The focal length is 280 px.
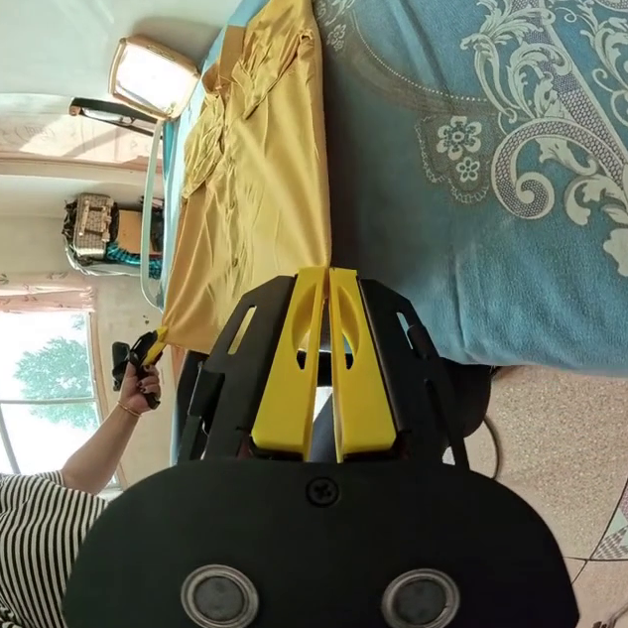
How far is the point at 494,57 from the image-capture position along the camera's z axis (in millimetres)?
117

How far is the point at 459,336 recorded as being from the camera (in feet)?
0.570

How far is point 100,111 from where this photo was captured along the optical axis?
853 millimetres

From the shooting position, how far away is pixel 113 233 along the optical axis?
1.945 m

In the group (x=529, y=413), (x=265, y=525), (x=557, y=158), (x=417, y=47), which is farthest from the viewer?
(x=529, y=413)

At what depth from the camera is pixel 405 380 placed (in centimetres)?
7.4

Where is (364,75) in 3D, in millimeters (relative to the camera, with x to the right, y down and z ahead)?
(51, -241, 213)

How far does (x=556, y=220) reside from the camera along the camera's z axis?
0.378ft

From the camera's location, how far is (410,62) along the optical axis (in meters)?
0.171

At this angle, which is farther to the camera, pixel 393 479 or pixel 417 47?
pixel 417 47

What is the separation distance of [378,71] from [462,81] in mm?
99

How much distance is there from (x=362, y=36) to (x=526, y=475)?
929 millimetres

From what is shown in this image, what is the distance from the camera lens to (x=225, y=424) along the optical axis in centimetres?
6.6

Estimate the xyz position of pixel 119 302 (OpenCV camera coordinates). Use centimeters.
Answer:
(-206.6, -6.8, 254.6)

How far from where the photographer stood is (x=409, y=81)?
6.97 inches

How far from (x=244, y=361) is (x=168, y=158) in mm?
1257

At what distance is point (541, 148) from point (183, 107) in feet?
4.065

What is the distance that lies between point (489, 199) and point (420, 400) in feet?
0.487

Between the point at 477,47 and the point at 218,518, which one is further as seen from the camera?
the point at 477,47

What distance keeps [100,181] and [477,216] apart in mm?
2414

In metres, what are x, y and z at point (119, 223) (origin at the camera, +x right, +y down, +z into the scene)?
(-1.696, -0.723, 1.977)

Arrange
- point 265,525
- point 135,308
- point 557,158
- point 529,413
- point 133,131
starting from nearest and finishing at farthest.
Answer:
point 265,525 < point 557,158 < point 529,413 < point 133,131 < point 135,308

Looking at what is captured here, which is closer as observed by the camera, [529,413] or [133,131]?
[529,413]
